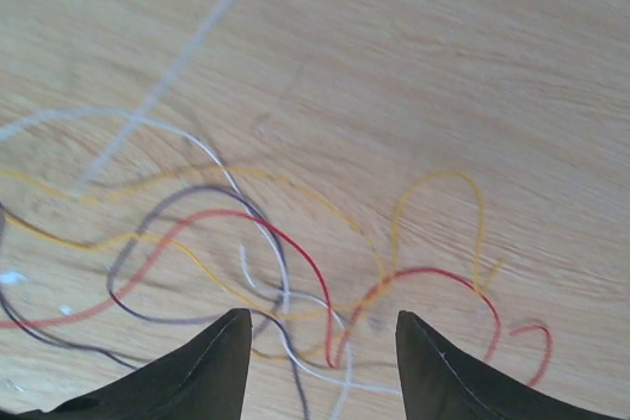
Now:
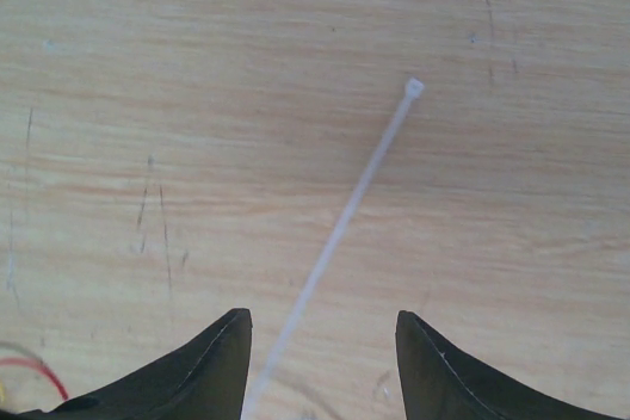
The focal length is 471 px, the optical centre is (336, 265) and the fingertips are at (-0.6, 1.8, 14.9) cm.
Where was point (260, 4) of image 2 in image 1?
out of view
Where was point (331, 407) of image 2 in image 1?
[211, 136]
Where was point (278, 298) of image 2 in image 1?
[180, 25]
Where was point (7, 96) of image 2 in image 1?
out of view
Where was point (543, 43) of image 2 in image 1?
out of view
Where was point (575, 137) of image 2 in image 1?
out of view
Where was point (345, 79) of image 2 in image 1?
out of view
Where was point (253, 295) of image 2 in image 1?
[159, 19]
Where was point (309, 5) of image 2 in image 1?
out of view
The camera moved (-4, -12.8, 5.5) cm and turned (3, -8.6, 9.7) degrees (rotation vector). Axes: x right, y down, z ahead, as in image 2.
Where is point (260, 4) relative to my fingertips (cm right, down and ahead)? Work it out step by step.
Same point in image 1: out of view, so can't triangulate
Depth by eye ≈ 22.7 cm
Right of the camera ≈ -3.7 cm
Down from the camera ≈ -12.8 cm
Offset = (right, down, depth) − fingertips = (-3.7, -12.8, 22.7) − (-0.6, 1.8, 14.9) = (-3.1, -14.6, 7.8) cm
If I closed now, would that point be between the fingertips? no
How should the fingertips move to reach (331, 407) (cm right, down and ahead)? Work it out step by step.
Same point in image 1: (211, 136)
Lens distortion: small
Without the rotation = (211, 136) rotated by (-3, 8.6, -9.7) degrees = (268, 182)
Shift in y = 182 − 407 = -225 px
Pixels from centre = 182 − 265 = -83 px
Depth = (focal length × move down − pixels from centre × move ahead) / shift = (471 × (-12.8) − (-83) × 5.5) / (-225) = (-6028.8 − (-456.5)) / (-225) = -5572.3 / (-225) = 24.8 cm
Right of the camera = (x − centre x) × depth / focal length = (331 − 336) × 24.8 / 471 = -0.3 cm
Down from the camera = (y − centre y) × depth / focal length = (407 − 265) × 24.8 / 471 = 7.5 cm
Offset = (right, down, depth) − fingertips = (-0.3, 7.5, 24.8) − (-0.6, 1.8, 14.9) = (0.3, 5.7, 9.9) cm
If I closed now, would that point be between the fingertips? no
